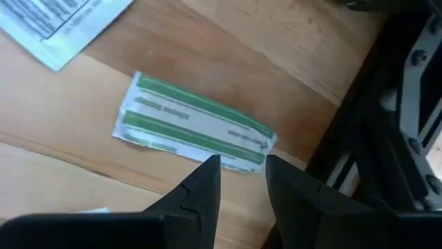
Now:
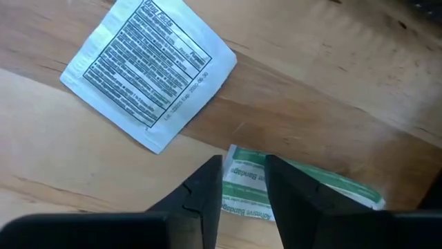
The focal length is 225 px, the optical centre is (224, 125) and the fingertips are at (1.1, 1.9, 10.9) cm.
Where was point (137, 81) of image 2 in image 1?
out of view
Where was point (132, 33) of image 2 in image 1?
out of view
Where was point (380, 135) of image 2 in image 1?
[282, 82]
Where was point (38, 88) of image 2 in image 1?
out of view
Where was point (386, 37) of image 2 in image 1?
out of view
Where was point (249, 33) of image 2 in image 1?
out of view
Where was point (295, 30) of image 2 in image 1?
out of view
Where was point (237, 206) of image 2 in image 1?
[142, 137]
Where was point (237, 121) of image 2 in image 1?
[144, 48]
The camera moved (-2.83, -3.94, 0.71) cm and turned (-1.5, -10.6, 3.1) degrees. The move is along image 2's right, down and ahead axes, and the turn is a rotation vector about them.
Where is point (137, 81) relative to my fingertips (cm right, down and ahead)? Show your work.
Same point in image 1: out of view, so can't triangulate
Depth by eye ≈ 10.1 cm
Right of the camera = (x - centre x) · depth / focal length = (137 - 224) · 10.1 / 225 = -3.9 cm
Down from the camera = (y - centre y) · depth / focal length = (81 - 125) · 10.1 / 225 = -2.0 cm
Offset = (right, down, depth) - fingertips = (-3.9, -2.0, 10.1) - (1.1, 1.9, 10.9) = (-5.0, -3.9, -0.8) cm
Between the fingers? no
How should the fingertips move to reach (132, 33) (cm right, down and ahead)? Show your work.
Same point in image 1: out of view, so can't triangulate
Depth by eye ≈ 9.6 cm
Right of the camera = (x - centre x) · depth / focal length = (132 - 224) · 9.6 / 225 = -3.9 cm
Down from the camera = (y - centre y) · depth / focal length = (33 - 125) · 9.6 / 225 = -3.9 cm
Offset = (right, down, depth) - fingertips = (-3.9, -3.9, 9.6) - (1.1, 1.9, 10.9) = (-5.0, -5.8, -1.3) cm
Between the fingers? no
